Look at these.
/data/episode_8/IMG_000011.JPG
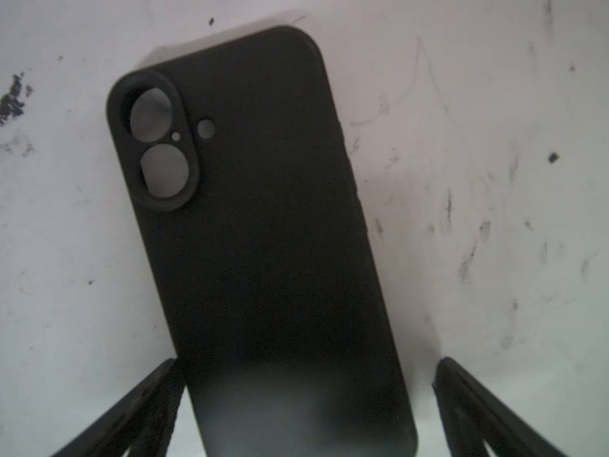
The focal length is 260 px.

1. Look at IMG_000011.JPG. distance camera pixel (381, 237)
Pixel (381, 237) sits about 93 millimetres away.
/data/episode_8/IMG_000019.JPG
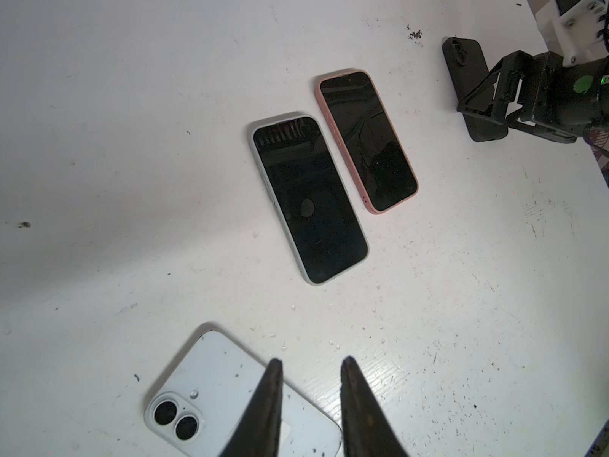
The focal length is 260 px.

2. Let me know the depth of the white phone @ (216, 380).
Depth: 198 millimetres.
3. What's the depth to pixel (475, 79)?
It's about 362 millimetres away.
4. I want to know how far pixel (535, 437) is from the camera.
Somewhere near 298 millimetres.
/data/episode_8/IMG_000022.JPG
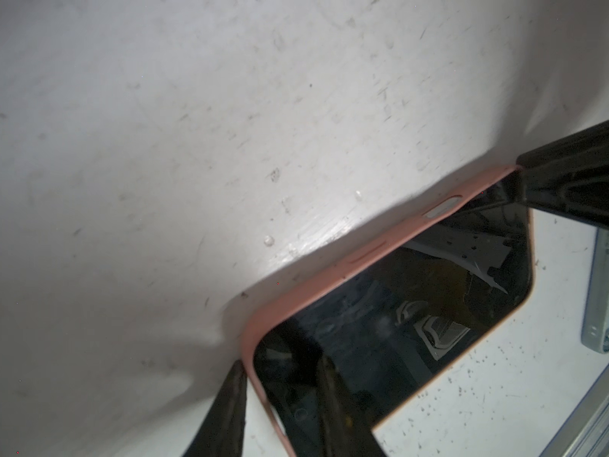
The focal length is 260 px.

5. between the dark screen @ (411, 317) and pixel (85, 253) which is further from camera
the dark screen @ (411, 317)
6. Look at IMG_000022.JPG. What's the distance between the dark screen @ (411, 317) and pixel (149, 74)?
Looks like 119 millimetres.
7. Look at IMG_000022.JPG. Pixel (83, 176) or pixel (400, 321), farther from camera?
pixel (400, 321)
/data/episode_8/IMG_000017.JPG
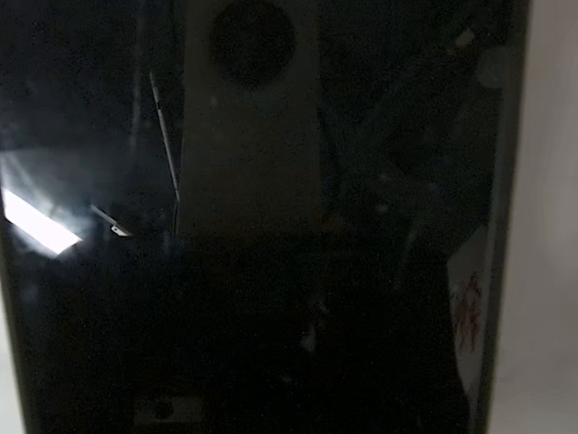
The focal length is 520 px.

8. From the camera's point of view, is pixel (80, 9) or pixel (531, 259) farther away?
That's pixel (531, 259).
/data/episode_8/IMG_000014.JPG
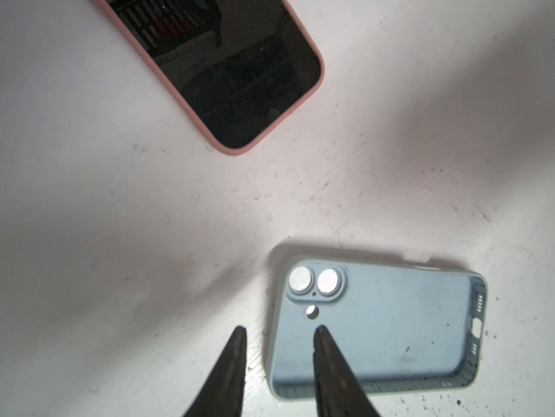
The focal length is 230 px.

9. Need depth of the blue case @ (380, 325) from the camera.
150 millimetres.
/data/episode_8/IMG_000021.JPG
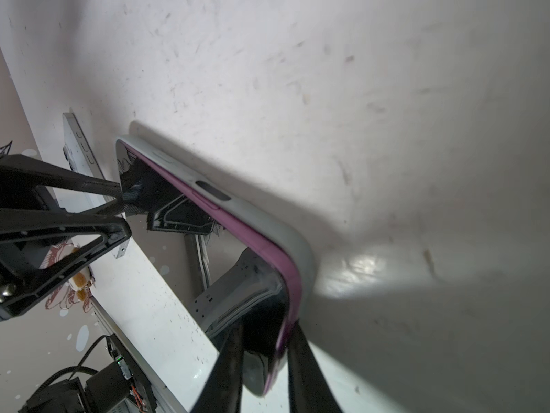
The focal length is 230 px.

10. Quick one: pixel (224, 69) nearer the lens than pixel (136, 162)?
Yes.
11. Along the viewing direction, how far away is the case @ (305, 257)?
Depth: 81 millimetres.
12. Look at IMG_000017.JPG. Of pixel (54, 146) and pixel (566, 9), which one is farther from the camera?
Pixel (566, 9) is more distant.
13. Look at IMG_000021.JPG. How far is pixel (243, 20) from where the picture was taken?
The camera is 70 millimetres from pixel (243, 20).
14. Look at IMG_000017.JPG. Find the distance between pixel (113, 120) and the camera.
That's 70 millimetres.
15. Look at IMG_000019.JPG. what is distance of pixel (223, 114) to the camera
The depth is 240 millimetres.
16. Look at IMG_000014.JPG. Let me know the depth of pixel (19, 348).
Maybe 105 millimetres.
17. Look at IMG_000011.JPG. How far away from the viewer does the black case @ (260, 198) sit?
86 millimetres or so.
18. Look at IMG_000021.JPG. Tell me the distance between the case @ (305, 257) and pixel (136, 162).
Straight line: 112 millimetres.
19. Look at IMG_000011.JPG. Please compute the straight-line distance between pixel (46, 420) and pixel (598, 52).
They're about 238 millimetres apart.
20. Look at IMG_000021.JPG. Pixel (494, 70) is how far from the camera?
Looks like 43 millimetres.
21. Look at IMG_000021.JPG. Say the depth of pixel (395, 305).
Somewhere near 70 millimetres.
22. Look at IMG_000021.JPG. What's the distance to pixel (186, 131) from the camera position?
105 millimetres, roughly.
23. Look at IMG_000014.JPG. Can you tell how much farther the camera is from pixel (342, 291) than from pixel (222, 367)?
About 70 millimetres further away.
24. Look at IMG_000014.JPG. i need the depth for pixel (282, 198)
Looks like 131 millimetres.
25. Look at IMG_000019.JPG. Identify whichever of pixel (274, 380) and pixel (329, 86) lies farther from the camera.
Pixel (329, 86) lies farther out.
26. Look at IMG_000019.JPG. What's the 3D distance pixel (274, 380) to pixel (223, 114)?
223 millimetres or so.
